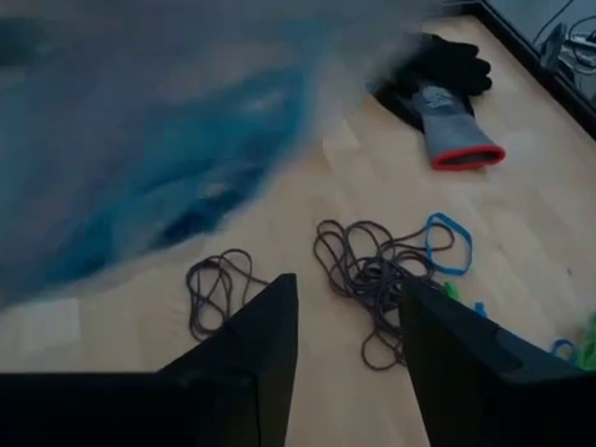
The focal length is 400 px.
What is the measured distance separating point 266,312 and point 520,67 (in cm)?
64.0

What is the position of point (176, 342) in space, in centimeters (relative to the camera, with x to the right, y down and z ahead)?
(-9.6, 9.4, 32.2)

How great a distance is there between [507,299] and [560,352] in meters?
0.058

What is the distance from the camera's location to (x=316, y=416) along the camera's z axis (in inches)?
11.76

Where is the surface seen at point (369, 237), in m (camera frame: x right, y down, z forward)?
(0.069, 0.014, 0.389)

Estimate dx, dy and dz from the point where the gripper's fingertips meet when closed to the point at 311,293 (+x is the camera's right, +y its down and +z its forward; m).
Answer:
(-0.001, 0.042, 0.245)

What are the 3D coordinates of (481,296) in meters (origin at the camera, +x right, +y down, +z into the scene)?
(0.167, 0.066, 0.365)

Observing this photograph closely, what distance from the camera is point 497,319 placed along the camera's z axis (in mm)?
352

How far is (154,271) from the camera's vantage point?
354 millimetres

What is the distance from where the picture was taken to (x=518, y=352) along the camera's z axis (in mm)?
63

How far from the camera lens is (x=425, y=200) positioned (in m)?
0.421

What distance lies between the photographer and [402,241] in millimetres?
391

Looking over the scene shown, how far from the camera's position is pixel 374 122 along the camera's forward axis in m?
0.483

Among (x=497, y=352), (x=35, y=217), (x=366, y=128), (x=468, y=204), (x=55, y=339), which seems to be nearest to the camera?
(x=497, y=352)

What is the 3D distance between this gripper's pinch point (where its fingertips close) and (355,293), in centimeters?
25.1

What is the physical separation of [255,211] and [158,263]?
101mm

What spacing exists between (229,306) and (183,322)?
39 mm

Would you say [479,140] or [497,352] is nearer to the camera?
[497,352]

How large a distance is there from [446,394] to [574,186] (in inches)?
18.88

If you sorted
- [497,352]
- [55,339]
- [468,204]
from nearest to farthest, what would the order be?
1. [497,352]
2. [55,339]
3. [468,204]

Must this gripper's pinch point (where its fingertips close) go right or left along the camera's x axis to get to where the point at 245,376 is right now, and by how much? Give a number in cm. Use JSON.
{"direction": "left", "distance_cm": 2.0}

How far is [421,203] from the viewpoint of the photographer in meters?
0.419

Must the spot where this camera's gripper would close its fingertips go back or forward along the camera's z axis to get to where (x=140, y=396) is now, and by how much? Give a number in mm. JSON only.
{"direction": "back", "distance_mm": 73}

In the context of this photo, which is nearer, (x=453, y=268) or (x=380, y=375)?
(x=380, y=375)

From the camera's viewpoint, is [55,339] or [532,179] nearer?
[55,339]

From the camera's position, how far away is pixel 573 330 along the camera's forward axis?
0.352 meters

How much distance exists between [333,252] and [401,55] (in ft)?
0.962
